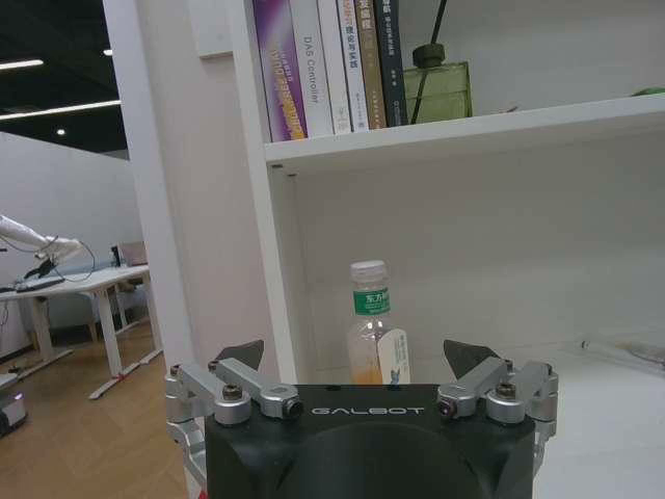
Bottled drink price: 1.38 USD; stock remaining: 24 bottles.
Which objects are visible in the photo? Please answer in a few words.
Books, bottles, shelves, a gripper, a table and a robotic arm
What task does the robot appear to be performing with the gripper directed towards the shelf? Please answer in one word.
Grasping
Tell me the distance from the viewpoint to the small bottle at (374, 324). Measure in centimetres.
~46.0cm
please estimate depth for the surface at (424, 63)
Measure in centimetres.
~52.7cm
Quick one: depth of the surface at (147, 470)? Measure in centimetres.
~178.3cm
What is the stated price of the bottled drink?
The stated price of the bottled drink is 1.38 USD.
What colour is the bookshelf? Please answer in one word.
White
